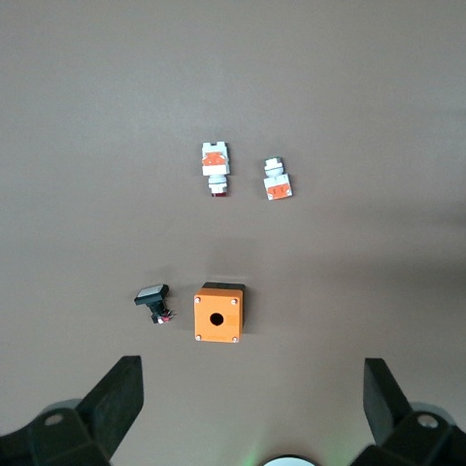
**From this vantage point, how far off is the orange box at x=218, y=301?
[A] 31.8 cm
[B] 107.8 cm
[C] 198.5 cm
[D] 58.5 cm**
D

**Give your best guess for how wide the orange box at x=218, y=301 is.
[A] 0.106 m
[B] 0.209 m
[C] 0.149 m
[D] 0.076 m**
D

